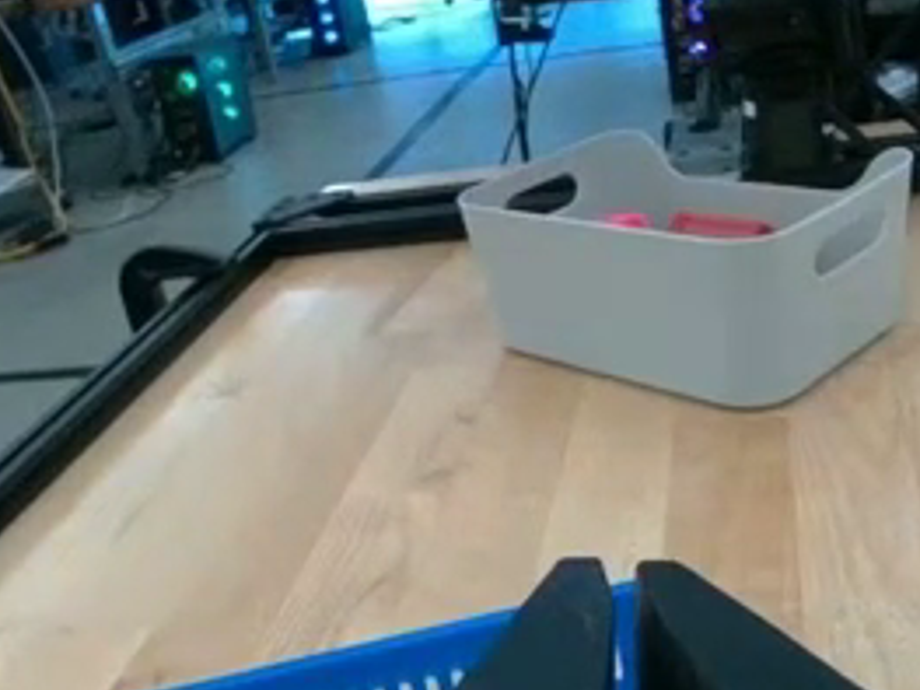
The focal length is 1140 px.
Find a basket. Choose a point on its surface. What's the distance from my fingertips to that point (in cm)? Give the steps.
Where the fingertips would meet: pixel (614, 600), depth ≈ 11.0 cm
Basket: pixel (715, 320), depth ≈ 48.9 cm
Forward = object depth - fingertip depth = 48.9 - 11.0 = 37.9 cm
Right of the fingertips ≈ 7.9 cm
Down from the fingertips ≈ -5.4 cm
Distance = √(forward² + right² + down²) = √(37.9² + 7.9² + (-5.4)²) = 39.1 cm
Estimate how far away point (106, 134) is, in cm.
445.9
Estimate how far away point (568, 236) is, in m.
0.53
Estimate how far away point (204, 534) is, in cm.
48.8
